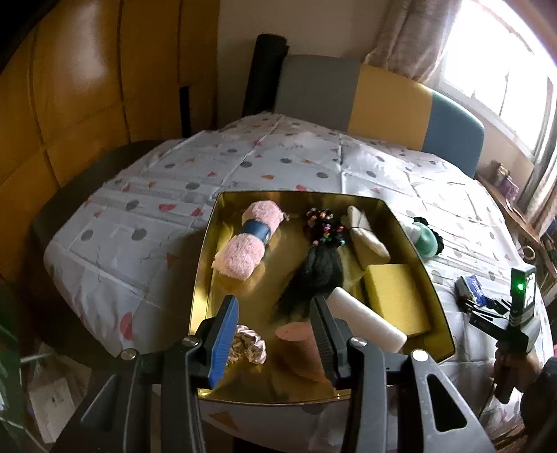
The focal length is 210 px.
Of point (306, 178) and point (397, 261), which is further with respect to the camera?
point (306, 178)

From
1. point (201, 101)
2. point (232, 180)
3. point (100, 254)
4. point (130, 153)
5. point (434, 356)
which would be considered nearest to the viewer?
point (434, 356)

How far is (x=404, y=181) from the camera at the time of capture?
1.782 ft

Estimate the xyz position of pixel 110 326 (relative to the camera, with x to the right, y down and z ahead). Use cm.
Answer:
(-21.2, 10.8, 20.3)

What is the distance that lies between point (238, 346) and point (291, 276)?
120 mm

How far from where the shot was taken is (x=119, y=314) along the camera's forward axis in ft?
0.70

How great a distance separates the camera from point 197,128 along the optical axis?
1.13 metres

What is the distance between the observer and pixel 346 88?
2.494ft

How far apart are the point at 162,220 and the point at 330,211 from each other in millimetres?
282

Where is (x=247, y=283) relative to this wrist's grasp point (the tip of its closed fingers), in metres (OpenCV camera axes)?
(-0.033, 0.016, 0.136)

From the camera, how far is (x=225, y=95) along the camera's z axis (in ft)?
3.86

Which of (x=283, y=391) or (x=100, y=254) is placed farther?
(x=100, y=254)

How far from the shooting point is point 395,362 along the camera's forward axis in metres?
0.07

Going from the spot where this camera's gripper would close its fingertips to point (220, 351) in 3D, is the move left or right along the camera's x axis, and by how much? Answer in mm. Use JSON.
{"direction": "left", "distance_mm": 22}

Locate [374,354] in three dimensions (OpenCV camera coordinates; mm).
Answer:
(37, 41, 65)

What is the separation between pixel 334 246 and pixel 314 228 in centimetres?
4.6

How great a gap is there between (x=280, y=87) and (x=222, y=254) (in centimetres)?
99.0

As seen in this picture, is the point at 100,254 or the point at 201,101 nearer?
the point at 100,254

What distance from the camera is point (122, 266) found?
0.26 meters

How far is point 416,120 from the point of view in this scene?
715 millimetres

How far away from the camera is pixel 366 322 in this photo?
19.0 centimetres

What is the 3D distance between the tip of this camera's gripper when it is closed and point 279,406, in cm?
8.8

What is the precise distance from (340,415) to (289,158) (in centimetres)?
53.2

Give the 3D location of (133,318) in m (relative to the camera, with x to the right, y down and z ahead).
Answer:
(-0.175, 0.094, 0.214)

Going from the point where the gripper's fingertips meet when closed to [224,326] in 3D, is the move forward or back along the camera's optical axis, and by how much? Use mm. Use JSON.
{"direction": "back", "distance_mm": 41}

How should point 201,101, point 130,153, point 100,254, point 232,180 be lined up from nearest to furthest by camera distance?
point 100,254 → point 232,180 → point 130,153 → point 201,101

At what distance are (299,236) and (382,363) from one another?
0.902 feet
